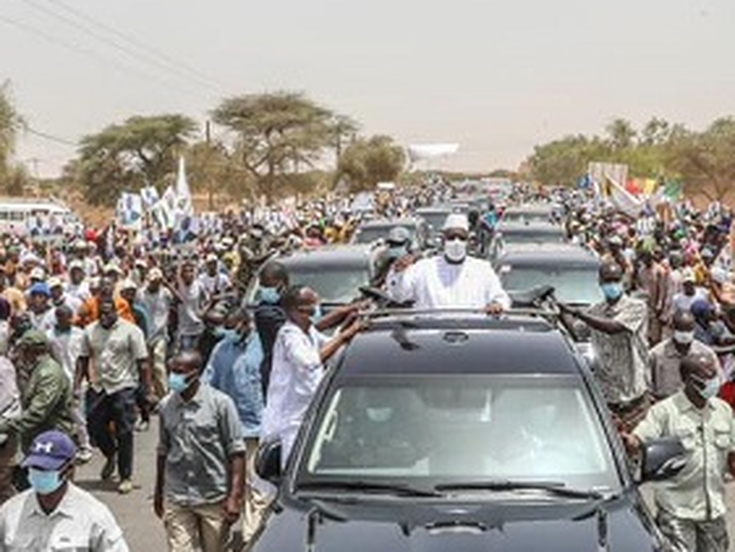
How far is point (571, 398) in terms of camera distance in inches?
220

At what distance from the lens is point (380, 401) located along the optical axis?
5.64 m

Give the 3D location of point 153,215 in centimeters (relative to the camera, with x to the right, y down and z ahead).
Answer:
(-579, -164, 3251)

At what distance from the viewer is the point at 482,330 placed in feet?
20.6

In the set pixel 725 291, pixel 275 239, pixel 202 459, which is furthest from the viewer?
pixel 275 239

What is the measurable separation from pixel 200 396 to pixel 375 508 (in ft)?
8.48

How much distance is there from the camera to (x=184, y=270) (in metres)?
16.9

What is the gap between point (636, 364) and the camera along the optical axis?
36.3ft

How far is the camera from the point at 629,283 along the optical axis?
1858 cm

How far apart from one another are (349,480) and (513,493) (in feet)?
2.43

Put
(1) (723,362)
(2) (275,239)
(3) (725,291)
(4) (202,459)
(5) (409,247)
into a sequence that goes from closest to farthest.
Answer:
(4) (202,459), (1) (723,362), (3) (725,291), (5) (409,247), (2) (275,239)

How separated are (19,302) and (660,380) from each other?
30.5 ft

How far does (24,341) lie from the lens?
860 cm

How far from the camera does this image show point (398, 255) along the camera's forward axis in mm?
15541

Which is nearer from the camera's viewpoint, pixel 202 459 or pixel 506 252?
pixel 202 459

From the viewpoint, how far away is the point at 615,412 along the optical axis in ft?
30.4

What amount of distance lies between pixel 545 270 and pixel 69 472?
9665 millimetres

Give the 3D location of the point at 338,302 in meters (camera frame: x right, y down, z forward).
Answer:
(-0.32, 0.30, 13.41)

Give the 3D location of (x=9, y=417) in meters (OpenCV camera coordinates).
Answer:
(-2.51, 1.00, 8.50)

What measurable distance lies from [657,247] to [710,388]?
51.4 ft

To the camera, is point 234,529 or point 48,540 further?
point 234,529

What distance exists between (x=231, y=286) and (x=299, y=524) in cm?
1338

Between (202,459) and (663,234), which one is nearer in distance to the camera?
(202,459)
